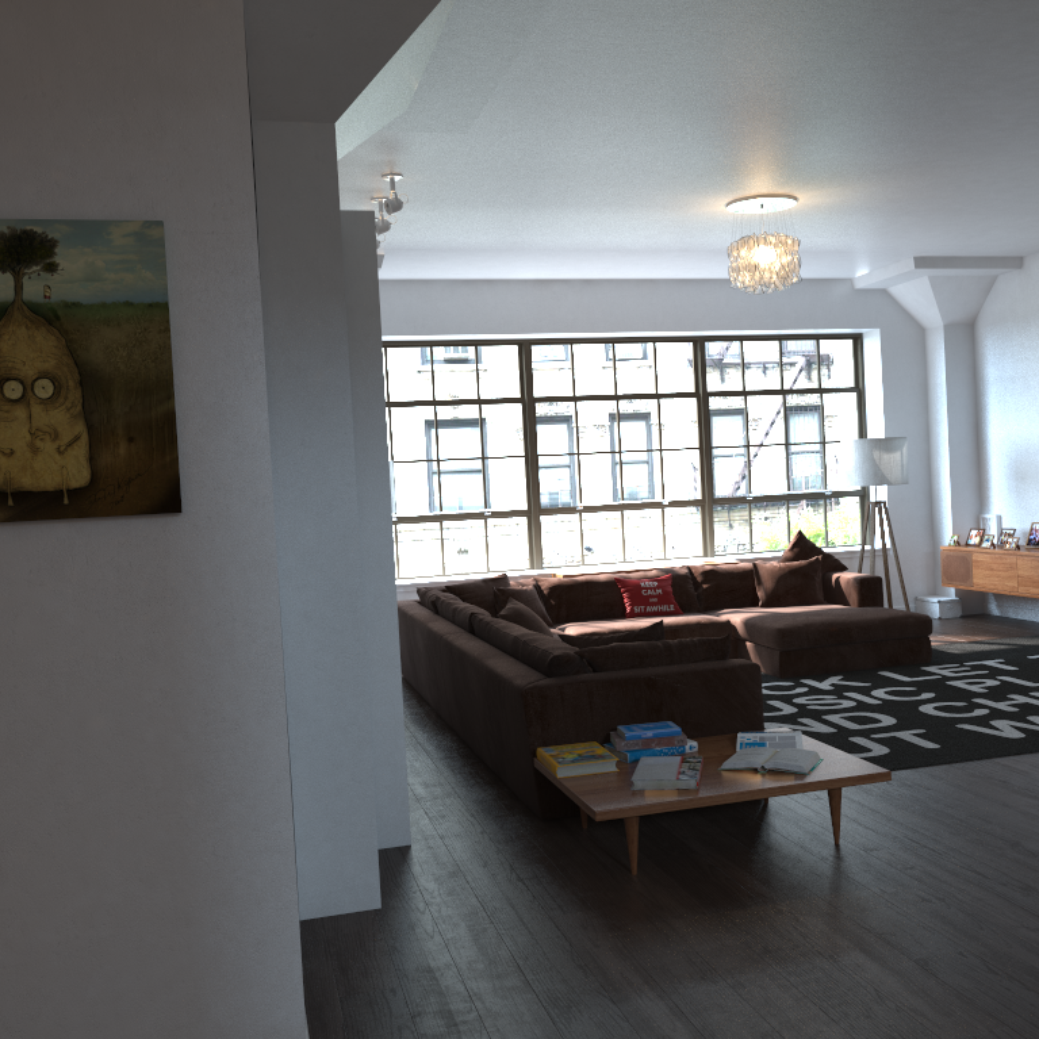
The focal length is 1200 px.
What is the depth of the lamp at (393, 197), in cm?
624.8
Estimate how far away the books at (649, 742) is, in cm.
474.9
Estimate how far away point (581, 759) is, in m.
4.577
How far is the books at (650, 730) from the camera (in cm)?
474.8
